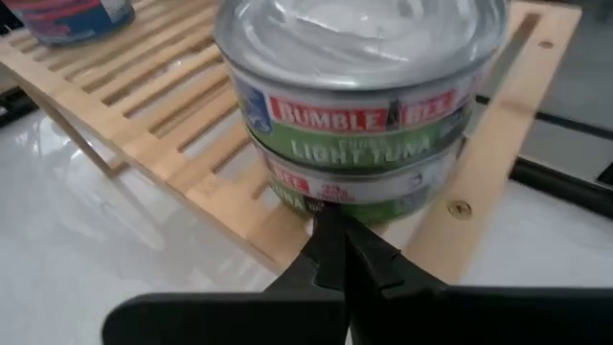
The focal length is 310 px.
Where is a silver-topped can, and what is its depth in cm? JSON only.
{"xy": [358, 70], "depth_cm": 8.3}
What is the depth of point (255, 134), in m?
0.108
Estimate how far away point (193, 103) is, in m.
0.182
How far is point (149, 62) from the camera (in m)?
0.220
